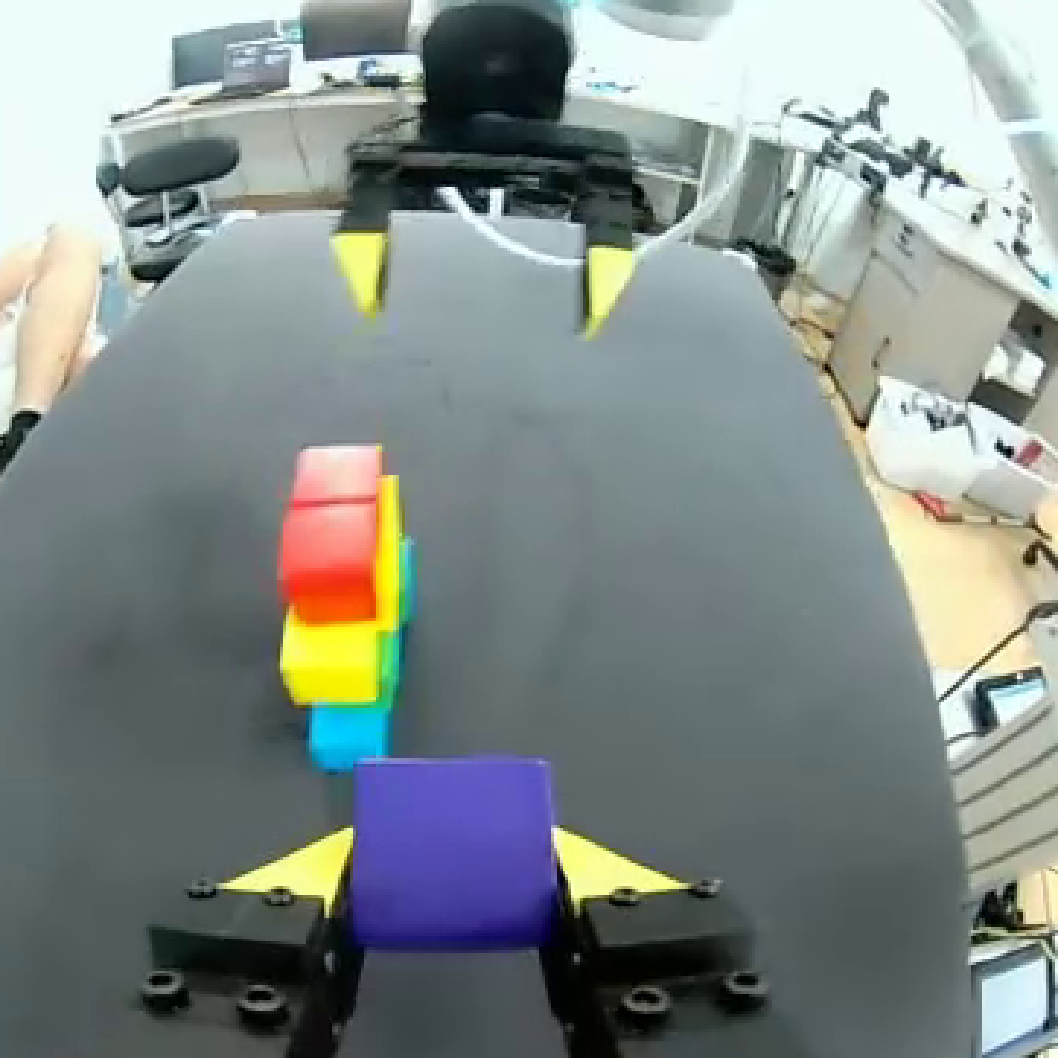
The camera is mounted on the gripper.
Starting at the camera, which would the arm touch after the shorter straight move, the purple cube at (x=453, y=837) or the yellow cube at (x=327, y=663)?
the purple cube

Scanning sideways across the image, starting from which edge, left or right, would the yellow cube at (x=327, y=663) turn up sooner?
left

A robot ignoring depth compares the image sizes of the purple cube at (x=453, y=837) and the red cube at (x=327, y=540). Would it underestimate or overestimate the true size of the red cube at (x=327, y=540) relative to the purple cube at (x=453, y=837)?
underestimate

